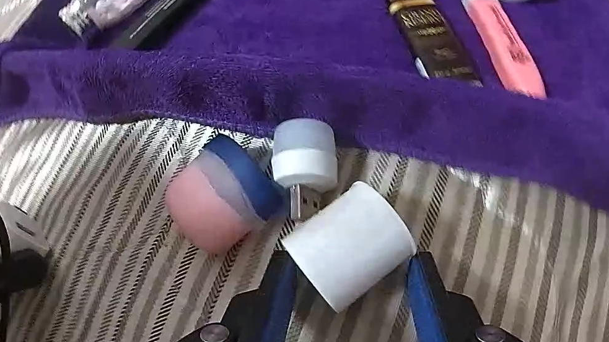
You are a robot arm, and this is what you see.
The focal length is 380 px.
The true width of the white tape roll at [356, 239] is 0.032 meters.
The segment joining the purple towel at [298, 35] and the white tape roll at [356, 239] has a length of 0.111 meters.
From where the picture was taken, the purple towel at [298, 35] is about 0.175 meters away.
